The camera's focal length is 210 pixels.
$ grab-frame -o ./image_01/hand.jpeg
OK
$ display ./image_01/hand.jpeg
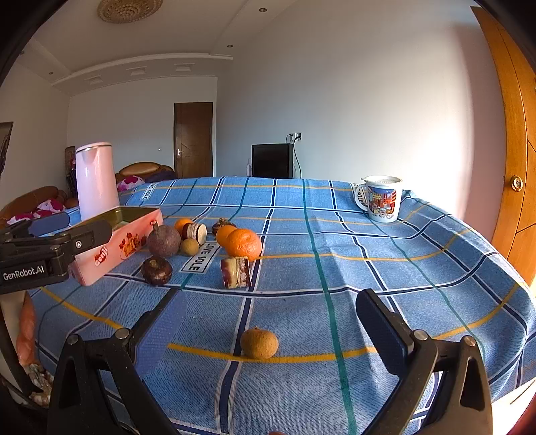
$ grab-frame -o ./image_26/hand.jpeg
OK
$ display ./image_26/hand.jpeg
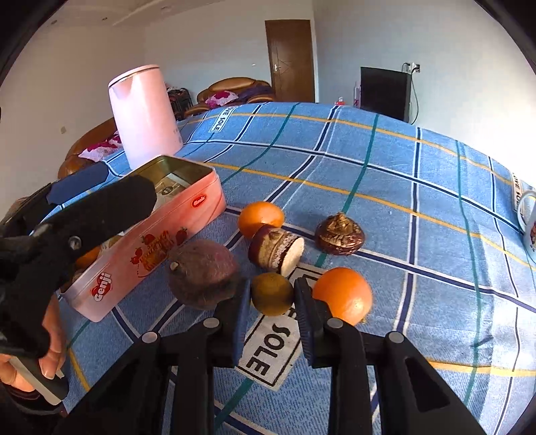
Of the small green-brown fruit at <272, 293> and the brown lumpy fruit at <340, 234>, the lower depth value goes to the small green-brown fruit.
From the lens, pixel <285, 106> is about 34.9 cm away.
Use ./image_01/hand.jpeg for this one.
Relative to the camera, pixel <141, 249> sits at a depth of 28.9 cm.
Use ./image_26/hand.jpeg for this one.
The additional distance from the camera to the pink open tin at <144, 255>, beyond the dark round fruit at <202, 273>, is 4.0 cm.
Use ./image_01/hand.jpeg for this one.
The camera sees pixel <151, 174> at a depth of 330.2 cm.
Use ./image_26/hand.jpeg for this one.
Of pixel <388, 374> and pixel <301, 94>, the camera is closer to pixel <388, 374>.
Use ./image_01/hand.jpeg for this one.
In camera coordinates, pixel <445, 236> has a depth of 26.8 cm.
